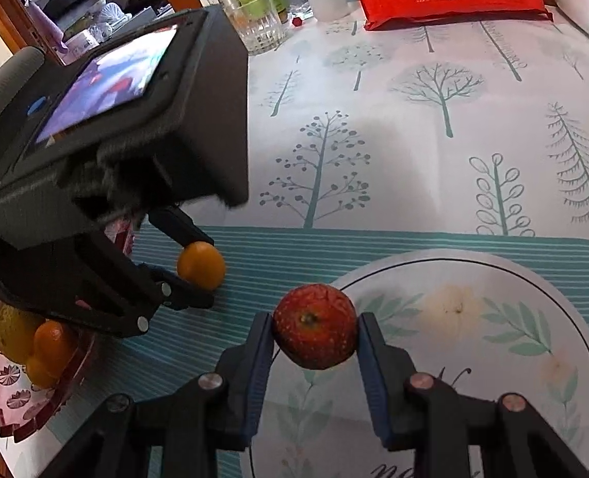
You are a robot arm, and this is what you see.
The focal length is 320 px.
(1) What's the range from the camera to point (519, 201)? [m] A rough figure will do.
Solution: 0.17 m
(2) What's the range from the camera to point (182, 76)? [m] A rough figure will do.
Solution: 0.07 m
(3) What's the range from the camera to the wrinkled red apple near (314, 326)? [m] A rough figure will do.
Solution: 0.11 m
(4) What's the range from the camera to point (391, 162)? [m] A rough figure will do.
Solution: 0.22 m
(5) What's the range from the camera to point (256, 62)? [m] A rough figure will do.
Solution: 0.40 m
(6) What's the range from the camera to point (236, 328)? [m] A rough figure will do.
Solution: 0.19 m
